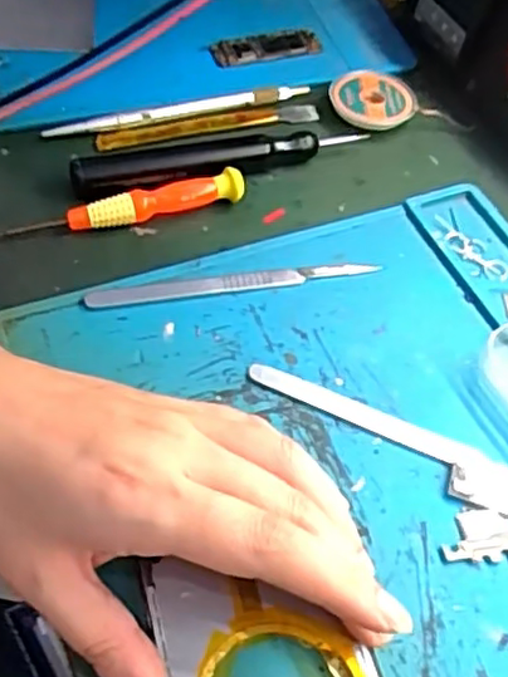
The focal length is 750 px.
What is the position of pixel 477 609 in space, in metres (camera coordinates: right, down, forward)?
(0.078, 0.096, 0.267)

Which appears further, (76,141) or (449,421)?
(76,141)

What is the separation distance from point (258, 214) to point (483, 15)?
148 millimetres

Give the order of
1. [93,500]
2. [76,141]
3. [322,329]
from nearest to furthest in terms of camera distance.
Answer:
[93,500] < [322,329] < [76,141]

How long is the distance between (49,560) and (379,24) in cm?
38.4

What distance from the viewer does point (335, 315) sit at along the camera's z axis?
33.6 cm

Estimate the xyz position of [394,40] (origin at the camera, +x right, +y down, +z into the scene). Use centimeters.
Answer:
(8.2, -17.8, 47.2)

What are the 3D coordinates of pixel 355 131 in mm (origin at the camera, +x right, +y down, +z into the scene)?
(51, -107, 404)

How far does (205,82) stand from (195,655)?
1.033ft

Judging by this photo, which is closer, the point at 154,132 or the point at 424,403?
the point at 424,403

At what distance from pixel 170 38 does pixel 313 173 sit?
0.407 feet

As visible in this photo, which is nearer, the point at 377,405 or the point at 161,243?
the point at 377,405

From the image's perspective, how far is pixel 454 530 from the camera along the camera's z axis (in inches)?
11.12

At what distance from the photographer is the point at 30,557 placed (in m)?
0.22

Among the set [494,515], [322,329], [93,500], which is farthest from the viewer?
[322,329]

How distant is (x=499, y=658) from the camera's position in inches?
10.17

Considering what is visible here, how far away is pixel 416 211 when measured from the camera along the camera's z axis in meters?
0.38

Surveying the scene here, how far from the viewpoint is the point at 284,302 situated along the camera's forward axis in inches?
13.25

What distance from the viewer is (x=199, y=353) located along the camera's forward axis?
12.41 inches

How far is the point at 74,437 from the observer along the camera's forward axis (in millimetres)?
226

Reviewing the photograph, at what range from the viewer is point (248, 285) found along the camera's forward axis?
1.108 feet

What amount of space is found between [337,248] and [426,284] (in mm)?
44
